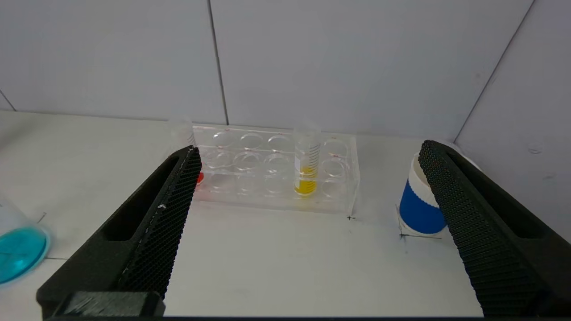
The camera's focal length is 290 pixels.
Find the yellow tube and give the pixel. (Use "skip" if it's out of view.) (307, 164)
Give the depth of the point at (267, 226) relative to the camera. 37.0 centimeters.
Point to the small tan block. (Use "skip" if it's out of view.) skip
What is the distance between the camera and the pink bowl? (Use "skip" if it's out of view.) skip
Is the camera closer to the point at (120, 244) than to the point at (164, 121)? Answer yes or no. yes
